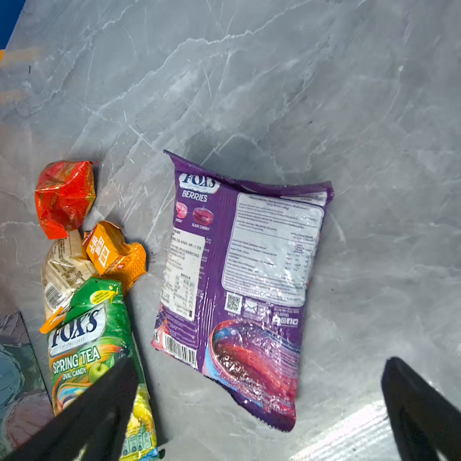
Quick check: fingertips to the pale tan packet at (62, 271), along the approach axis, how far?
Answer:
0.164 m ahead.
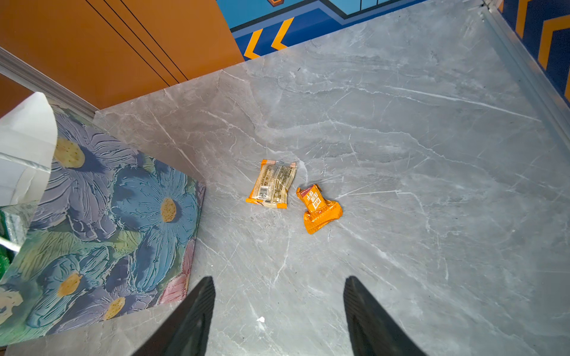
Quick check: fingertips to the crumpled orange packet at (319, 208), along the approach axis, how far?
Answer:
0.218 m ahead.
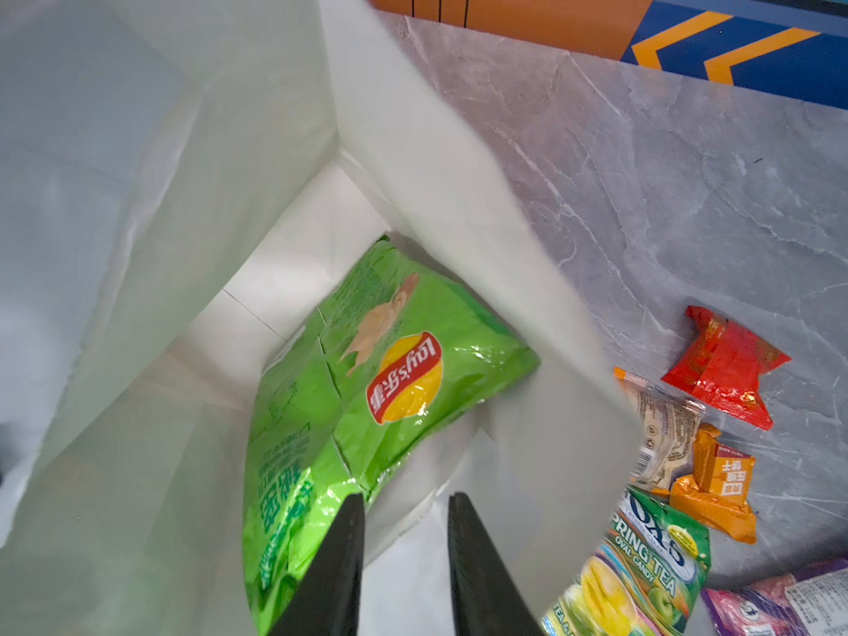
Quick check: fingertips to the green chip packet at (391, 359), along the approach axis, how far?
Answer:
0.069 m ahead.
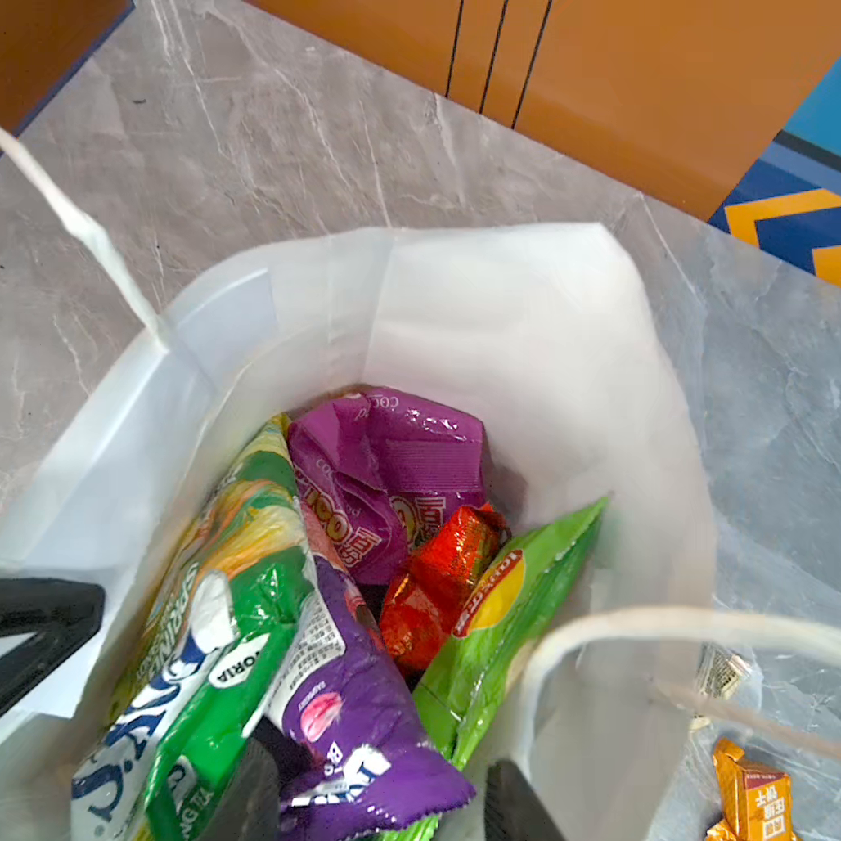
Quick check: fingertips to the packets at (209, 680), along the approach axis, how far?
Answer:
0.049 m ahead.
